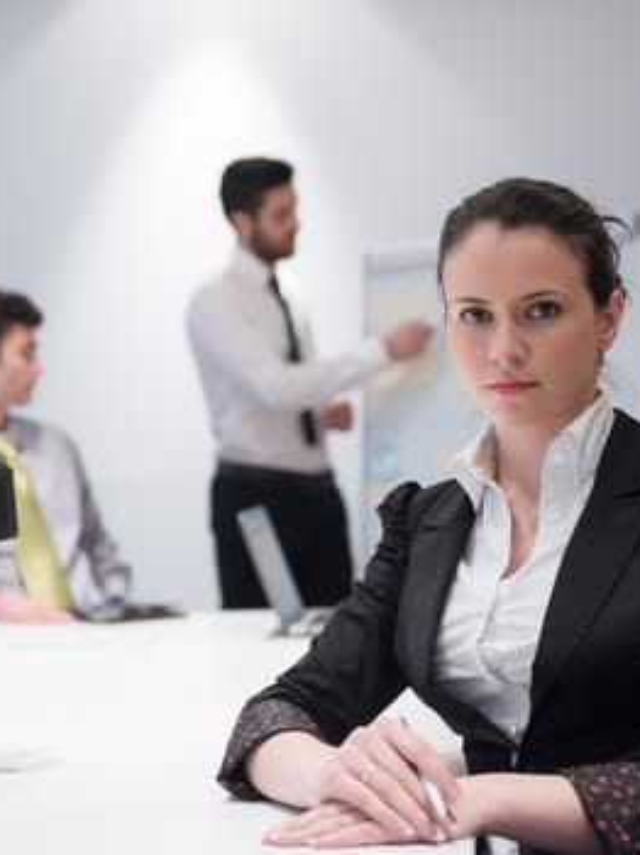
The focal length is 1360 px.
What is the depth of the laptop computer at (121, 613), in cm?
317.8
